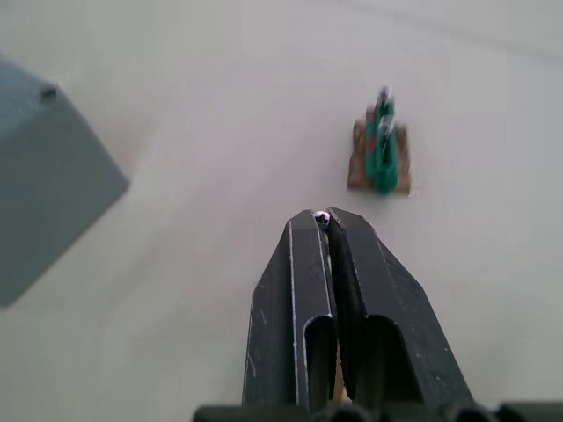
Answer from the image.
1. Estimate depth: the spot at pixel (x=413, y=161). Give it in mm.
approx. 168 mm
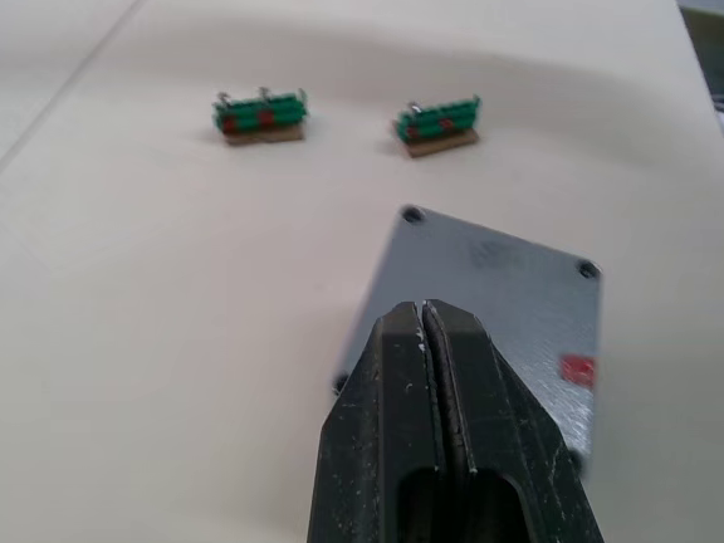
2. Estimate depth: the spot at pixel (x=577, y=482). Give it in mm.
approx. 58 mm
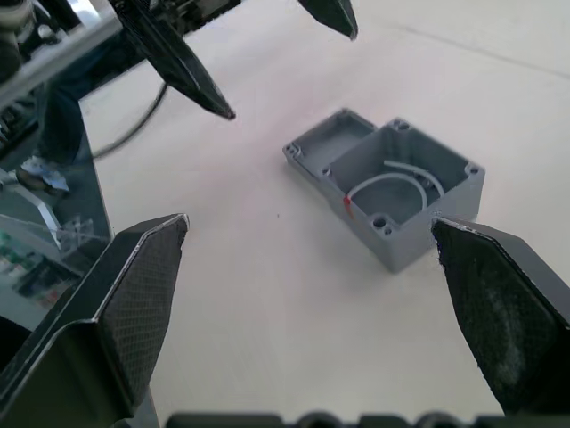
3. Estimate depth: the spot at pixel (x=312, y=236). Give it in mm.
approx. 267 mm
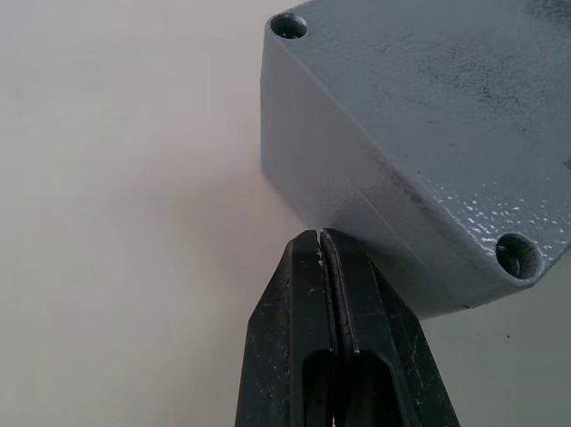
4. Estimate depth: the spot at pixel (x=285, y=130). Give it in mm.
approx. 89 mm
